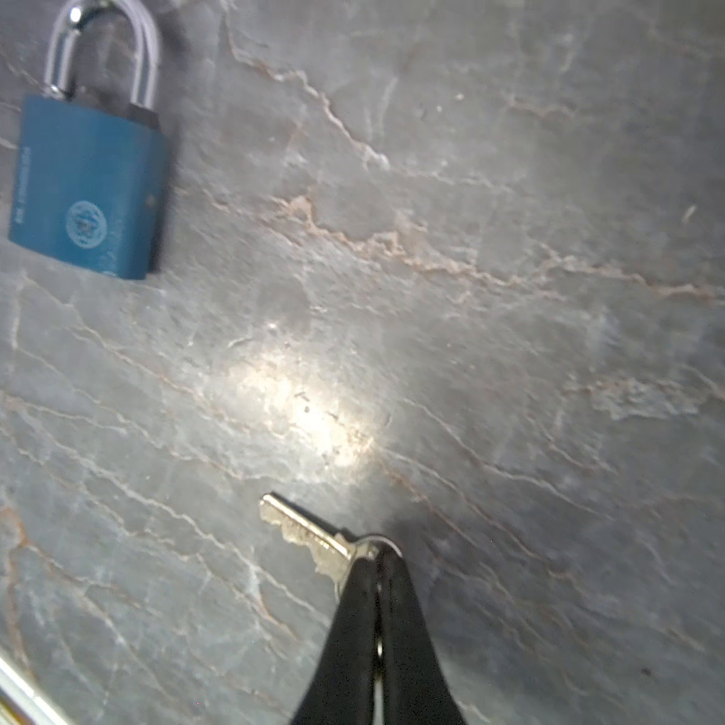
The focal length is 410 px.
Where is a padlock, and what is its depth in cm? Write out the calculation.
Pixel: (89, 188)
Endpoints: (20, 127), (167, 143)
Size in pixels = sqrt((167 - 20)**2 + (143 - 127)**2) = 148 px
Real size ~ 3.6 cm
Depth = focal length * real size / size in pixels = 410 * 3.6 / 148 = 10.0 cm
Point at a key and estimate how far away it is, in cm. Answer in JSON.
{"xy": [310, 533], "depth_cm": 10.8}
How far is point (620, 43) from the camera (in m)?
0.081
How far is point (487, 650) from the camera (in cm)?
10.0
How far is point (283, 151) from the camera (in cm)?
9.9
